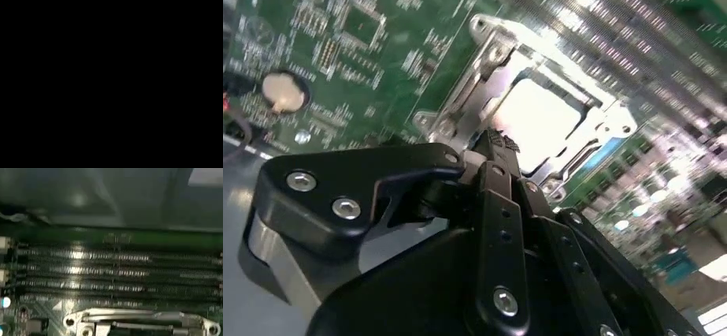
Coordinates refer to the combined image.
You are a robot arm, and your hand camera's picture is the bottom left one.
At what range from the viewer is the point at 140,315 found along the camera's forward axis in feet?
0.58

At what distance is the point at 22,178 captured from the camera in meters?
0.09

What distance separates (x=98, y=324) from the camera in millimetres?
177

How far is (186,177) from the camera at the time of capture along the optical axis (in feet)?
0.24

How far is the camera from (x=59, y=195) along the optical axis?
11.3 centimetres

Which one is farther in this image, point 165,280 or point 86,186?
point 165,280

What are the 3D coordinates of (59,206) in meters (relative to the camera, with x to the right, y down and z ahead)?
(-0.025, -0.022, 0.137)

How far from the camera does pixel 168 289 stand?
0.574ft

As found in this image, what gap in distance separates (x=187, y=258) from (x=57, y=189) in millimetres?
103

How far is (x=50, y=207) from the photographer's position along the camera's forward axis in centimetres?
14.2

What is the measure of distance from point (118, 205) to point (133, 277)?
7.0 cm

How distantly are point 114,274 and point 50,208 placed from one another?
0.06 m

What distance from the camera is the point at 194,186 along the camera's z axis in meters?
0.08

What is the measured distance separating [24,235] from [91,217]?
58 millimetres

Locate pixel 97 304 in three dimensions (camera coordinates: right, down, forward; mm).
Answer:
(-9, 35, 182)

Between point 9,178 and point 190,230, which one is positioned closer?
point 9,178

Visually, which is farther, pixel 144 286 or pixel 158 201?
pixel 144 286

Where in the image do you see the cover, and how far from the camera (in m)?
(141, 328), 0.174 m
